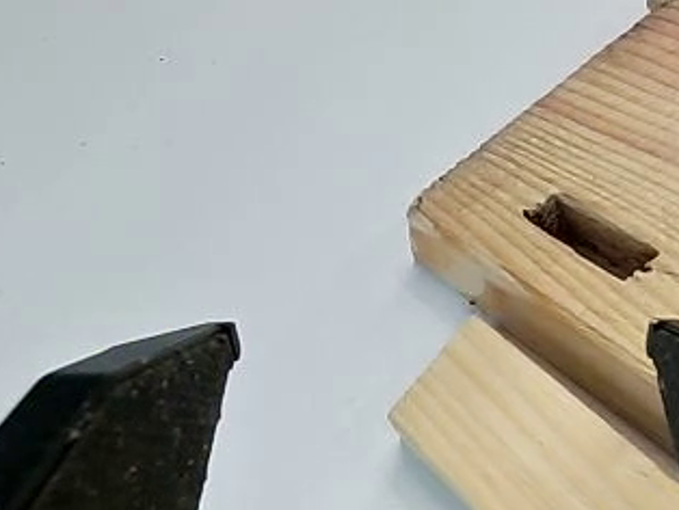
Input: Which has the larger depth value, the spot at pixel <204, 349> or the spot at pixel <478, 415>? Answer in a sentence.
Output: The spot at pixel <478, 415>, it's more distant.
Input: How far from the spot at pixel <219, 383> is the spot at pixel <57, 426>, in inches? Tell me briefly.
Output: Roughly 1.3 in.
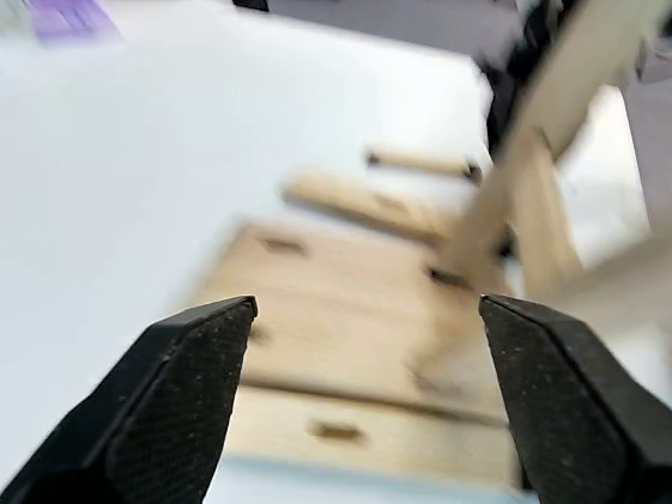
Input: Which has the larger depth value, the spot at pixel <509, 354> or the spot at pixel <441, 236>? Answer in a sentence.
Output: The spot at pixel <441, 236>, it's more distant.
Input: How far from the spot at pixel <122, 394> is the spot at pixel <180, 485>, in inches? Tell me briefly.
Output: Roughly 0.8 in.
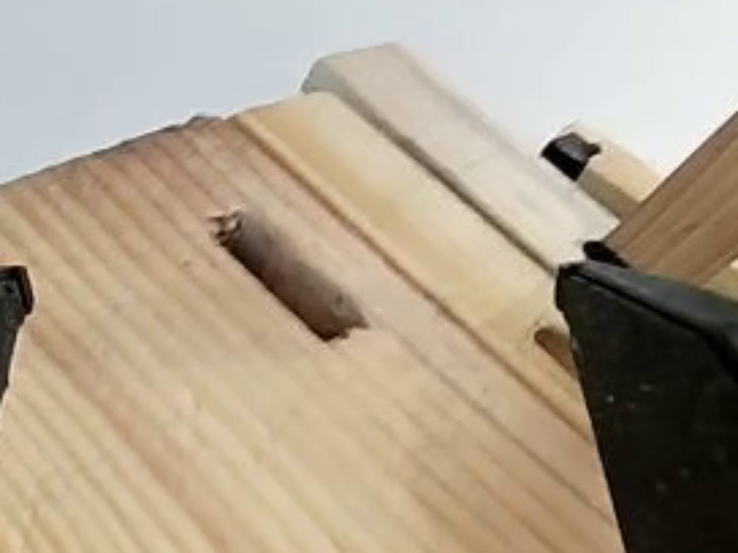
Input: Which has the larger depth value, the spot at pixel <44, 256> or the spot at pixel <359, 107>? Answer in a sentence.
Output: The spot at pixel <359, 107>, it's more distant.
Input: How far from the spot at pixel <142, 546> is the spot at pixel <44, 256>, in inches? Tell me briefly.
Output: Roughly 2.5 in.
